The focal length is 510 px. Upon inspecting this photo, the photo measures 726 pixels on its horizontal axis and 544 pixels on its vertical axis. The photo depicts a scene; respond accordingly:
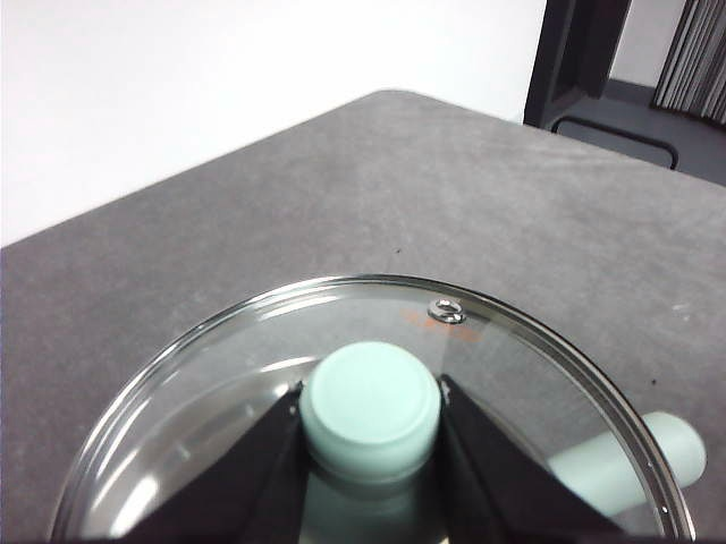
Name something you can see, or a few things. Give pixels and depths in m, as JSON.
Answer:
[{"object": "green knob", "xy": [371, 411], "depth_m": 0.105}]

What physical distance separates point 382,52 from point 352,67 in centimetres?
7.4

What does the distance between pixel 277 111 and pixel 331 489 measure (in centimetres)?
65.4

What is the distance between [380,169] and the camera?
642 millimetres

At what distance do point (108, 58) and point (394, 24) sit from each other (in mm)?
462

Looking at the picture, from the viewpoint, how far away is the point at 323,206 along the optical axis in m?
0.57

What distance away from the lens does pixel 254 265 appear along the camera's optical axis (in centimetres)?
48.4

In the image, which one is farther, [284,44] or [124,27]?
[284,44]

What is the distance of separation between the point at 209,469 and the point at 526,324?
0.13 m

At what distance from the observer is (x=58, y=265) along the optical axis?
47.0cm

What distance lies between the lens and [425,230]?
1.779 ft

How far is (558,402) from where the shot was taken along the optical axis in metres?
0.18

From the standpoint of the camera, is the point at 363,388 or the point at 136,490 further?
the point at 136,490

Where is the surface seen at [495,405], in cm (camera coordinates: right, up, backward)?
(4.4, -4.7, -18.3)

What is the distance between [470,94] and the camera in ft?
3.63

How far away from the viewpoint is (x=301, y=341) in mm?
176

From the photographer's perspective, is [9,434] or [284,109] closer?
[9,434]

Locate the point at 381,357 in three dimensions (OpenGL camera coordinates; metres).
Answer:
(0.002, -0.019, -0.117)
